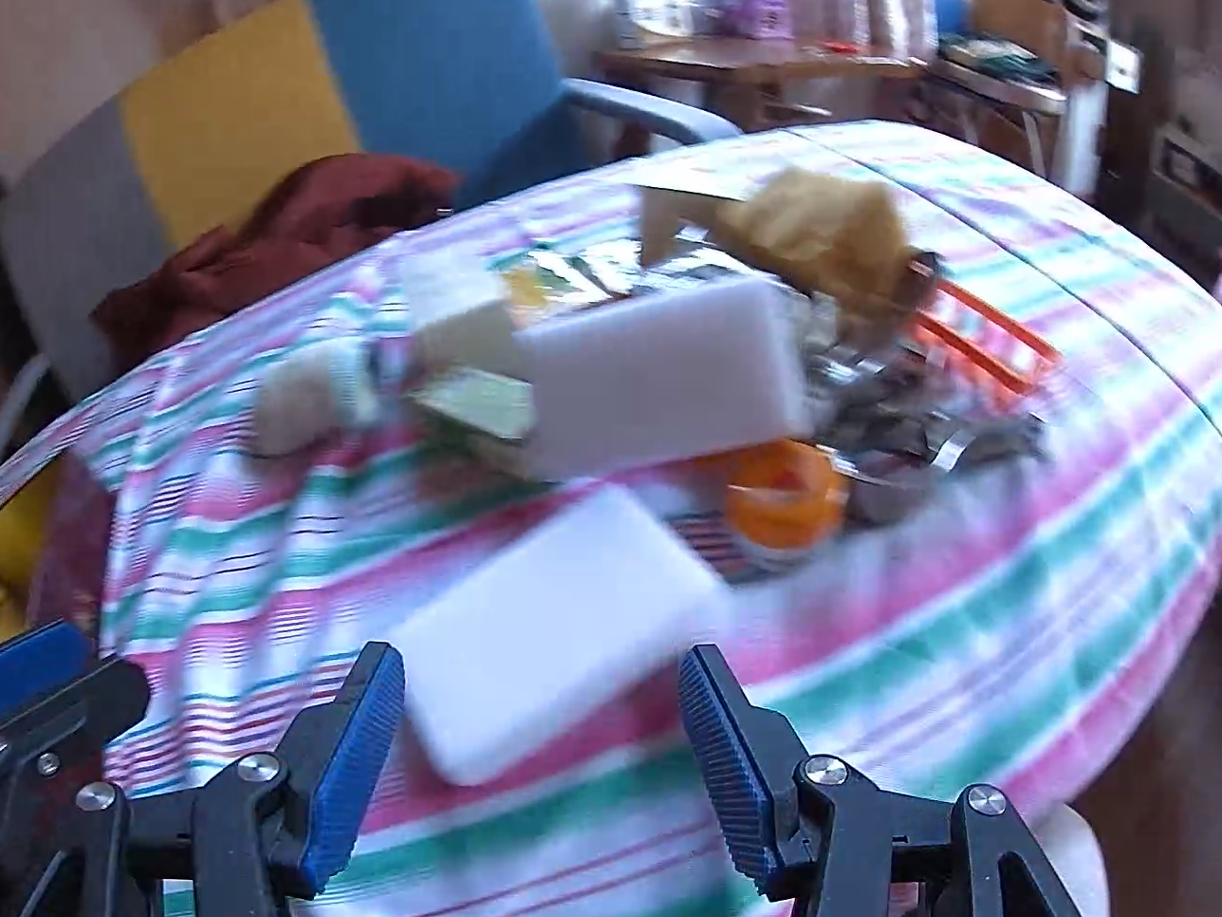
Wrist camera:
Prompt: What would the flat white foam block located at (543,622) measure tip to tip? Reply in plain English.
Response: Measured end to end, the flat white foam block located at (543,622) is approximately 9.8 cm.

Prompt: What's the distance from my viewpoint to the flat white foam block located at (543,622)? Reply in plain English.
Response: The range from the camera to the flat white foam block located at (543,622) is 17.1 cm.

